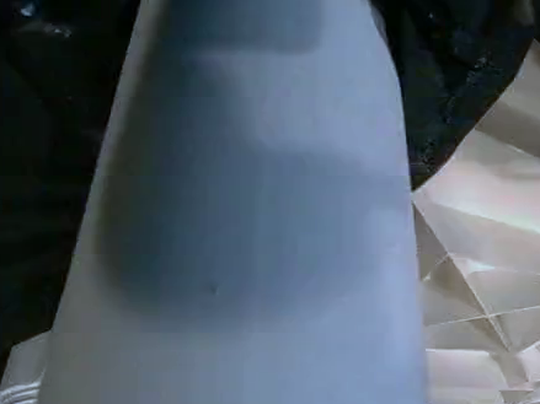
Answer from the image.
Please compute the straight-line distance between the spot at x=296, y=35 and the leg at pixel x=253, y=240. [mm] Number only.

28

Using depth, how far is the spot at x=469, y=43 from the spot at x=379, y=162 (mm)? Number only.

20

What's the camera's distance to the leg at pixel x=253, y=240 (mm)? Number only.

50

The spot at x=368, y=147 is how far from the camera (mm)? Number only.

59

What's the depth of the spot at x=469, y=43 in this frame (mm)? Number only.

61

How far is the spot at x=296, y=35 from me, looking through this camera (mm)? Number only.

62

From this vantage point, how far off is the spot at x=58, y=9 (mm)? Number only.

64

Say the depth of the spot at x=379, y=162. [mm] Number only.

60

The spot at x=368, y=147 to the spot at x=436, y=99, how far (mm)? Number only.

17

